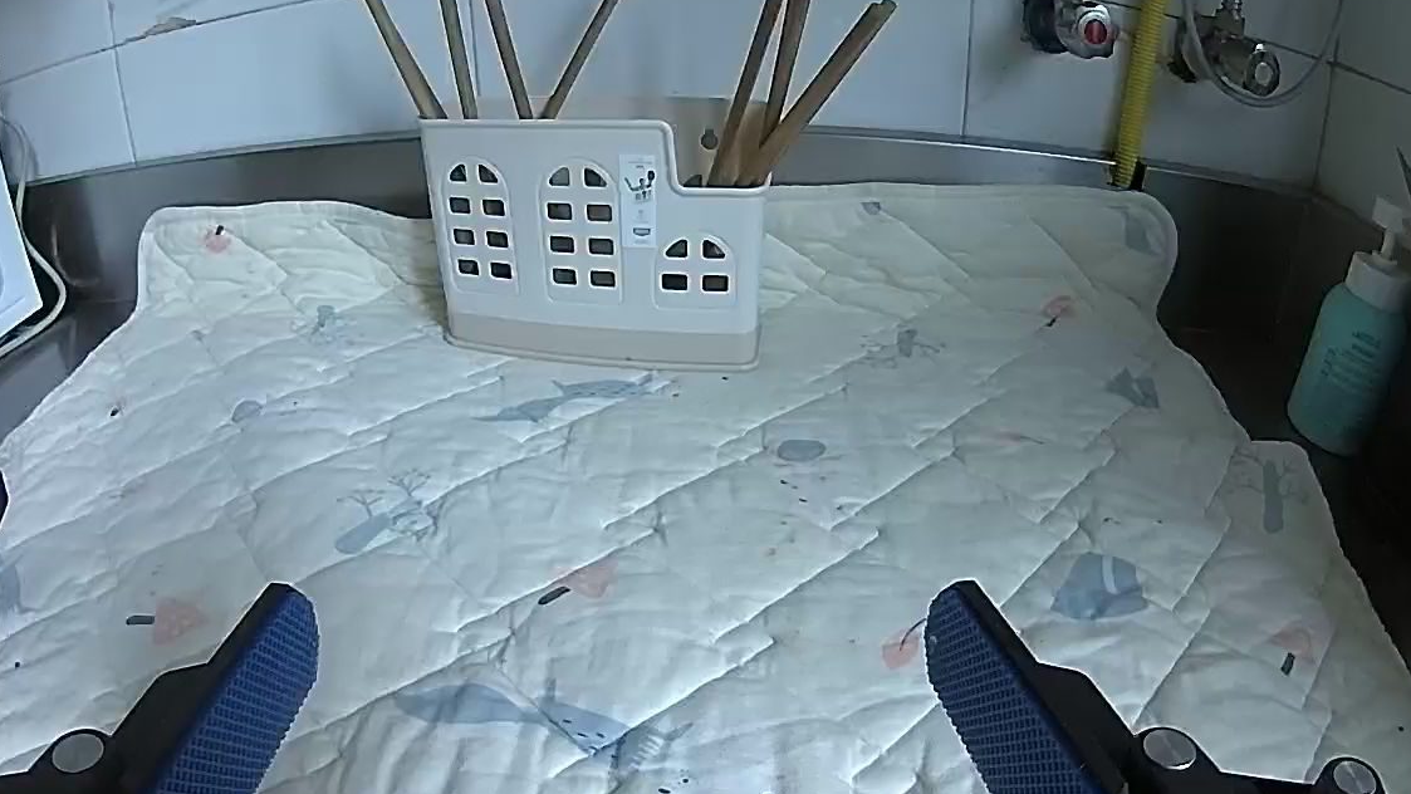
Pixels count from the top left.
Could a parallel gripper set to 0.13 m close around the white utensil holder at pixel (572, 244)? Reply YES or NO. NO.
